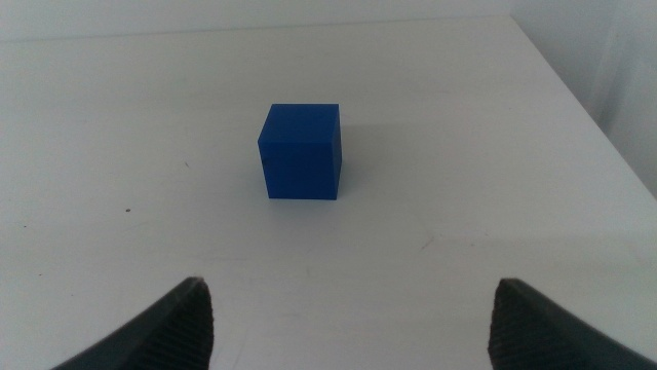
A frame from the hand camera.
side shift to align with the blue cube @ <300, 145>	2.5 centimeters left
the blue cube @ <300, 145> camera depth	30.6 centimeters
